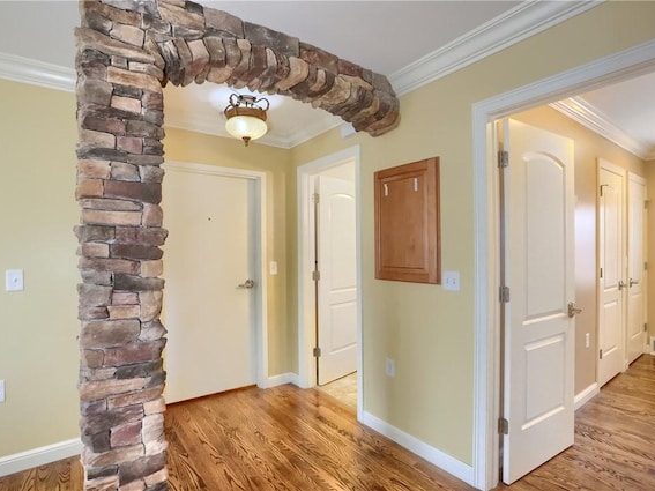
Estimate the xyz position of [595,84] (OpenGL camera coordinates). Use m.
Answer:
(1.16, 0.69, -1.56)

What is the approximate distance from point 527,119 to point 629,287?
2.66 m

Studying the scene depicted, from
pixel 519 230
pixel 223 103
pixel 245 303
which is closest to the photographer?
pixel 519 230

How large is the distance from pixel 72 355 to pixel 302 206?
2.09m

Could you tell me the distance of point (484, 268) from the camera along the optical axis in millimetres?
1930

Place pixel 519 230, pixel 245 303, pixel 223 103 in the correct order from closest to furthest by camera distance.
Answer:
1. pixel 519 230
2. pixel 223 103
3. pixel 245 303

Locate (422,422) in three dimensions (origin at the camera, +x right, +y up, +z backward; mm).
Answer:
(594, -1109, -2269)

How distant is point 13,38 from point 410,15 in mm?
2051

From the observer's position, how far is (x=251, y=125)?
2.51m

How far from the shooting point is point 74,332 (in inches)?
90.9

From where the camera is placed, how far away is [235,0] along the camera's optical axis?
1600 mm

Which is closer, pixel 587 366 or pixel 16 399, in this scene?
pixel 16 399

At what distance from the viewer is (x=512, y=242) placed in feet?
6.54

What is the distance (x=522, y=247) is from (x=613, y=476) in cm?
140

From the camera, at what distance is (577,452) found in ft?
7.55

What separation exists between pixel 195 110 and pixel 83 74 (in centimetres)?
160

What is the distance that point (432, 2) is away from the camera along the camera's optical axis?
1622mm

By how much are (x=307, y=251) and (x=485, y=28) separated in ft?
7.29

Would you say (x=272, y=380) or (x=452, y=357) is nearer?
(x=452, y=357)

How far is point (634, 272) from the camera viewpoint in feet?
12.9

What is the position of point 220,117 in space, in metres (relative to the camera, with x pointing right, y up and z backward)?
(-0.89, 1.06, -2.98)

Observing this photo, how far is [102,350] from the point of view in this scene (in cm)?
130

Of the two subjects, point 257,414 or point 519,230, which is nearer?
point 519,230
